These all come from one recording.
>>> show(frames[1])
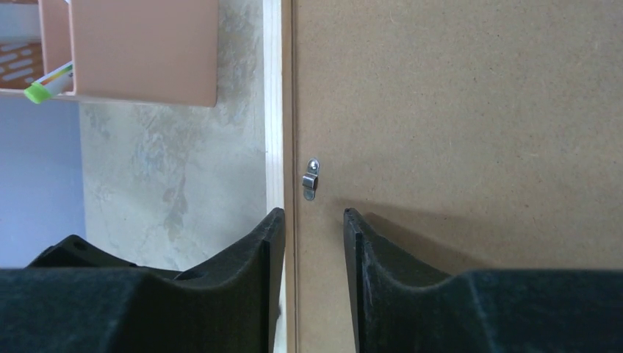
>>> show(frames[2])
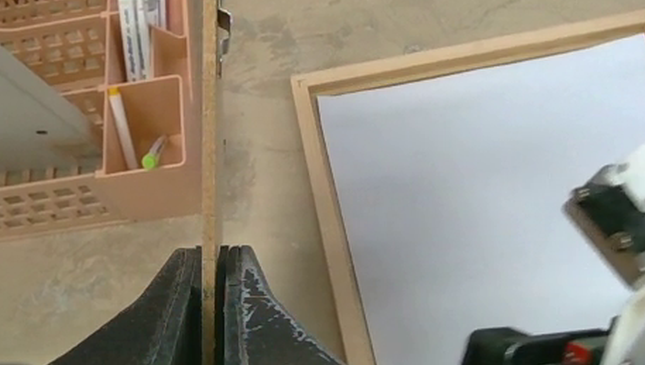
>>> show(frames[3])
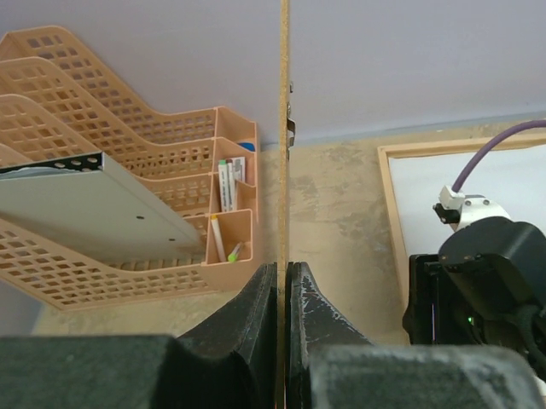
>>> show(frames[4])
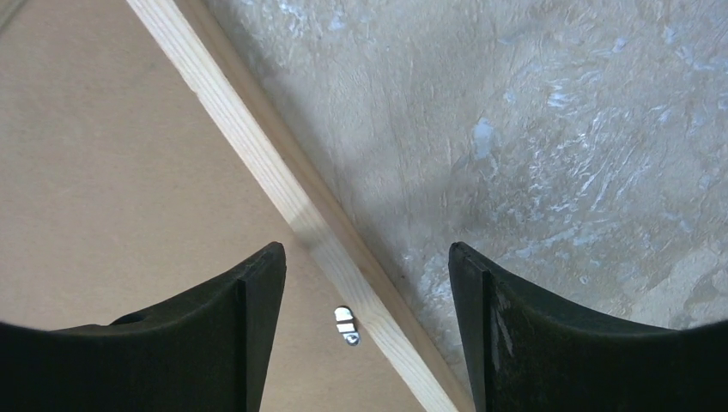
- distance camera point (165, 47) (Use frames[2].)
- Roughly 53.8cm
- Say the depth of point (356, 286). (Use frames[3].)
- Roughly 52.9cm
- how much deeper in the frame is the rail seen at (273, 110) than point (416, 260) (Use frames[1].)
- Roughly 11.3cm
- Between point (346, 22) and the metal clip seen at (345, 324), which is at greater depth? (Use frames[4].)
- The metal clip seen at (345, 324)
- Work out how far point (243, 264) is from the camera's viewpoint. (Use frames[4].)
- Roughly 11.6cm
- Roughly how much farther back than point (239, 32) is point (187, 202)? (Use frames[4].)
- Roughly 2.5cm
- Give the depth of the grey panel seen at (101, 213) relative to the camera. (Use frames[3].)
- Roughly 40.1cm
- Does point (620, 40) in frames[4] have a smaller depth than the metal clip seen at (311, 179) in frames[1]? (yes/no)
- Yes
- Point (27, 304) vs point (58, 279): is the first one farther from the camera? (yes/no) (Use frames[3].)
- Yes
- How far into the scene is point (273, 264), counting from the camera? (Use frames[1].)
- Roughly 10.0cm
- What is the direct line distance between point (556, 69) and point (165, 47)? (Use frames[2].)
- Roughly 35.6cm
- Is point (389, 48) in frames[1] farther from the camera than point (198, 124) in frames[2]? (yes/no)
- No
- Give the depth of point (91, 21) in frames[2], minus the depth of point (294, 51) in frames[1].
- 32.7cm
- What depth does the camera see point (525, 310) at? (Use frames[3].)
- Roughly 21.8cm
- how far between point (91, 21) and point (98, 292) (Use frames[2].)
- Roughly 23.2cm
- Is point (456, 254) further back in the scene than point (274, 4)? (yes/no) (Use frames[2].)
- No
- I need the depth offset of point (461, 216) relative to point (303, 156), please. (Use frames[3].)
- Roughly -37.1cm
